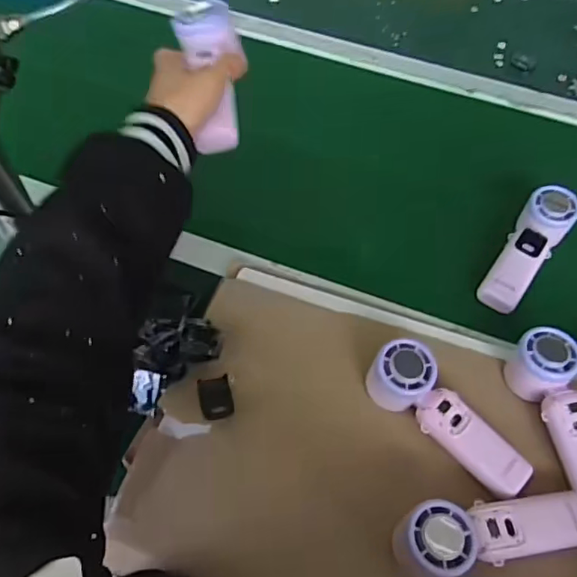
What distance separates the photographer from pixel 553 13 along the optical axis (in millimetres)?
929

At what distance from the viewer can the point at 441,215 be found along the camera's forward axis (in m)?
0.884

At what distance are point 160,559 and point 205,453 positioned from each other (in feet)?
0.313

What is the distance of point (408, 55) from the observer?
0.846m

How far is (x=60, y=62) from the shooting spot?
3.255ft

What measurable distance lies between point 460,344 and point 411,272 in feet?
1.169

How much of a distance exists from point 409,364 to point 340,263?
522 mm

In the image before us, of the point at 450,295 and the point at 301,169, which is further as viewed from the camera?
the point at 301,169

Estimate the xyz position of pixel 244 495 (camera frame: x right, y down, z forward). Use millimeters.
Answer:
(-41, 192, 508)

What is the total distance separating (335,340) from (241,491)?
0.171 metres

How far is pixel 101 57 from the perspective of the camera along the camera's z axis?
1017 millimetres

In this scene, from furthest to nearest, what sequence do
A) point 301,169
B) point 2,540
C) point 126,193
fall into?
point 301,169
point 126,193
point 2,540

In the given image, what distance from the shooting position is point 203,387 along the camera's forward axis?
1.738ft

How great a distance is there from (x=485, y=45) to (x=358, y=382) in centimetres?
62.5

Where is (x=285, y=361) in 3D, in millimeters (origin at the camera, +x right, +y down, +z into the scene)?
(-3, 73, 548)

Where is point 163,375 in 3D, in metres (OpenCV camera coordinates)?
(-0.119, 0.083, 0.523)

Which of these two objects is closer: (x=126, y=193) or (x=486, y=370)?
(x=126, y=193)

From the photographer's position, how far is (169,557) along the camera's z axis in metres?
0.476

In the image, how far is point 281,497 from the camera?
0.509m

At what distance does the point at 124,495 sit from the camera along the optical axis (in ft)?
1.580

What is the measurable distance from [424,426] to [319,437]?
99mm

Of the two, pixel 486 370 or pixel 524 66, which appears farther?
pixel 524 66

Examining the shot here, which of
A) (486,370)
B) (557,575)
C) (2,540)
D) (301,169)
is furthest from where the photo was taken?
(301,169)
